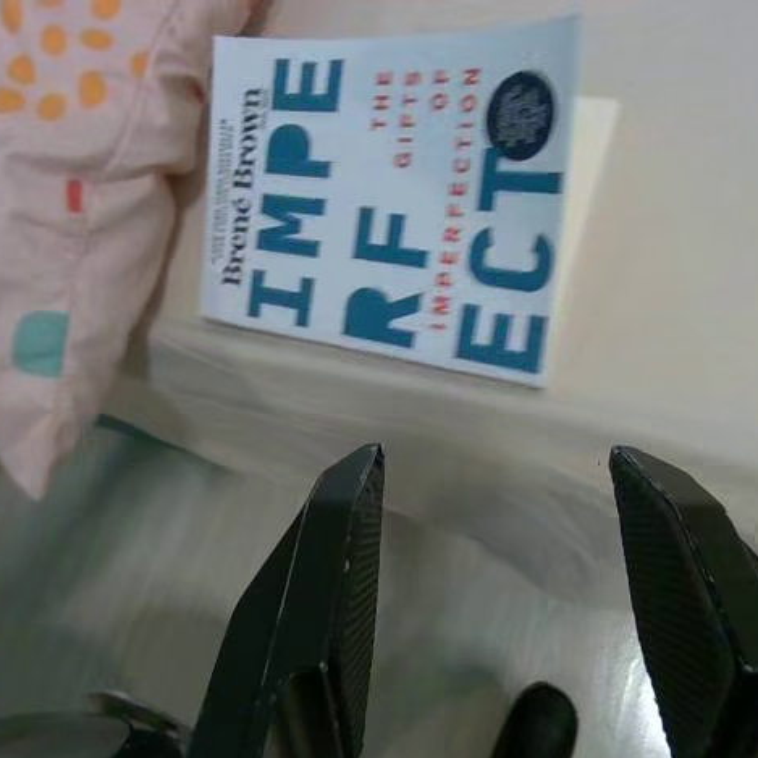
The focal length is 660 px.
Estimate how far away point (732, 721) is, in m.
0.072
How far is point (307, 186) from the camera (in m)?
0.340
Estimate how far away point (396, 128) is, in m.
0.319
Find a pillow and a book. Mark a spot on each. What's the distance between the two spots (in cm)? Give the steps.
Pillow: at (65, 113), depth ≈ 32.0 cm
Book: at (388, 170), depth ≈ 32.2 cm
Gap across the image ≈ 15.9 cm
Depth gap = 32.2 - 32.0 = 0.2 cm
Total distance = sqrt(gap across the image^2 + depth gap^2) = sqrt(15.9^2 + 0.2^2) = 15.9 cm
